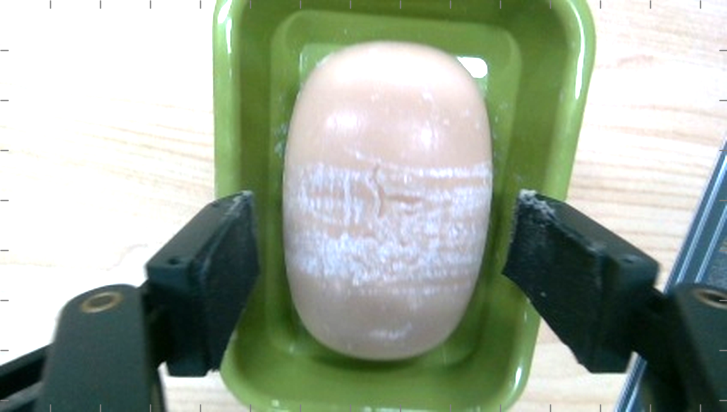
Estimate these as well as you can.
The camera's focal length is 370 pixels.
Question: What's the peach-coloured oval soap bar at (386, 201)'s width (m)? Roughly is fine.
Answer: 0.05 m wide.

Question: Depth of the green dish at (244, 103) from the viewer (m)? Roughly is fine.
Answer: It's about 0.10 m away.

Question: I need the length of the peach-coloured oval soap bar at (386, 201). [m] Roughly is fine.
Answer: About 0.07 m.

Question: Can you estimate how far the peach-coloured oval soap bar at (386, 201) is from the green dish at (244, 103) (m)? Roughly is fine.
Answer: It's about 0.05 m.

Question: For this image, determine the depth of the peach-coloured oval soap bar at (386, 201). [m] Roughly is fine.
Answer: About 0.08 m.

